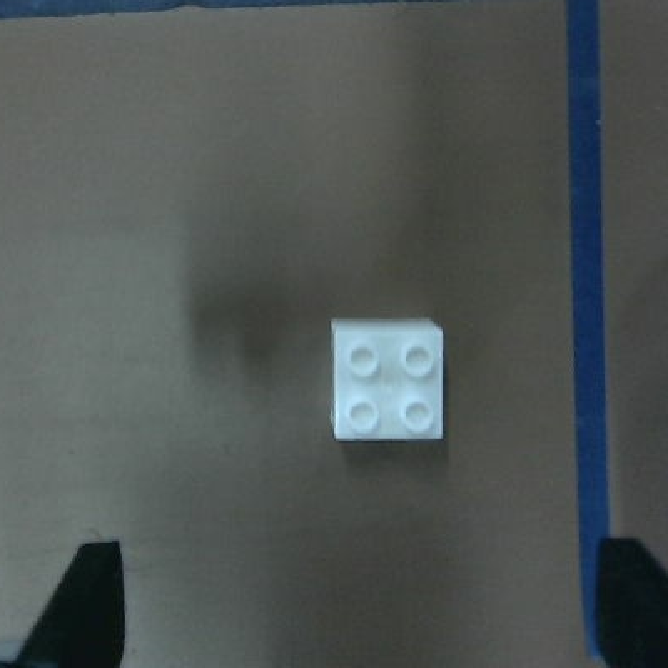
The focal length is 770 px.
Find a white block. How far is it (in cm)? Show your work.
Position in the image: (389, 359)
Endpoints: (387, 321), (387, 440)
Size in the image = 440 - 321 = 119 px
Actual size: about 3.4 cm
Distance = focal length * actual size / size in the image = 770 * 3.4 / 119 = 22.0 cm
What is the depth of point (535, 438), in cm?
23.1
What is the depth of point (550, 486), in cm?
23.2
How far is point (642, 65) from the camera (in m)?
0.223
